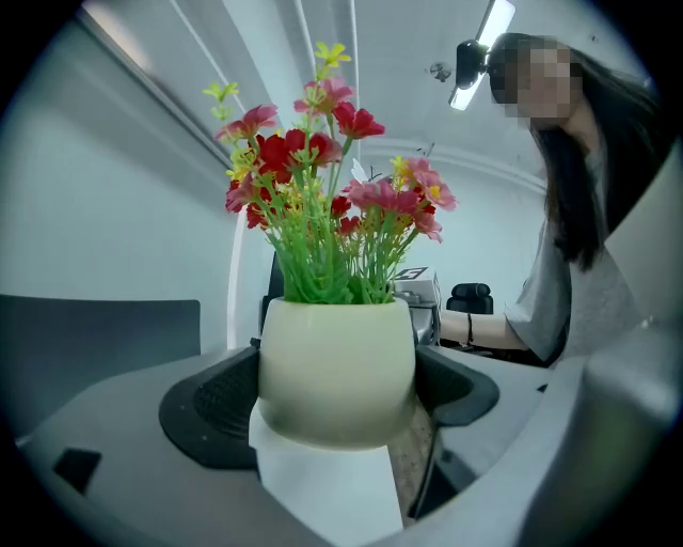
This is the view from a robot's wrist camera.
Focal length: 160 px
1. The point at 432,365 is how far from the camera? Report lengths in centimetres. No need to be exact. Number only.
7
2. How far does the point at 392,248 lie from the point of view of this shot? Report lengths in centimetres. No need to be exact. Number only.
9
3. Hey, which is nearer the camera, the point at 440,266 or the point at 314,356?
point at 314,356
4. Tell me the distance from the viewpoint to the point at 481,190. Report lengths in centimetres. No need to be exact. Number only.
164
5. please estimate depth for the point at 311,417
Report lengths in centimetres. No need to be exact. Number only.
6
